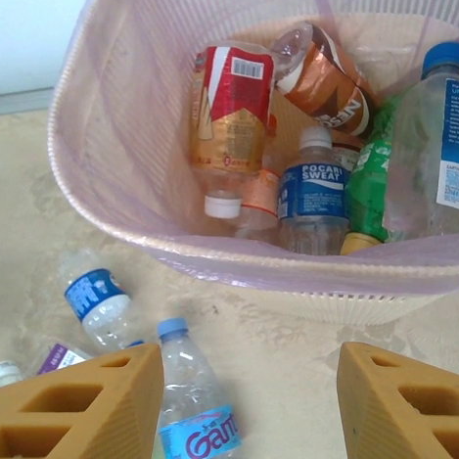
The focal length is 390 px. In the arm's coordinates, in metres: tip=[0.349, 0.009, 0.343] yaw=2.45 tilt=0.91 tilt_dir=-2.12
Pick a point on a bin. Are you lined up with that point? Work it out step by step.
Bin: pixel (231, 266)
Where the gripper would land if lowered vertically: (311, 388)
Gap right in the picture ≈ -0.014 m
Gap up in the picture ≈ 0.035 m
Picture right, in the arm's axes = (cos(yaw), sin(yaw)) = (cos(2.45), sin(2.45)) = (-0.770, 0.638)
Picture up, in the arm's axes = (-sin(yaw), cos(yaw)) = (-0.638, -0.770)
Move = gap right * picture right + gap up * picture up = -0.014 * (-0.770, 0.638) + 0.035 * (-0.638, -0.770) = (-0.012, -0.036) m
New position = tip + move = (0.349, 0.009) + (-0.012, -0.036) = (0.337, -0.027) m
Distance to move = sqrt((-0.012)^2 + (-0.036)^2) = 0.038 m
Lined up (within 0.02 m)? 0.038 >= 0.02, so no
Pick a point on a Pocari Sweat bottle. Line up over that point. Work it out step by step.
Pocari Sweat bottle: pixel (314, 190)
Where the gripper would land if lowered vertically: (311, 388)
Gap right in the picture ≈ 0.017 m
Gap up in the picture ≈ 0.148 m
Picture right, in the arm's axes = (cos(yaw), sin(yaw)) = (cos(2.45), sin(2.45)) = (-0.770, 0.638)
Picture up, in the arm's axes = (-sin(yaw), cos(yaw)) = (-0.638, -0.770)
Move = gap right * picture right + gap up * picture up = 0.017 * (-0.770, 0.638) + 0.148 * (-0.638, -0.770) = (-0.108, -0.103) m
New position = tip + move = (0.349, 0.009) + (-0.108, -0.103) = (0.241, -0.094) m
Distance to move = sqrt((-0.108)^2 + (-0.103)^2) = 0.149 m
Lined up before moving (within 0.02 m)? 0.149 >= 0.02, so no
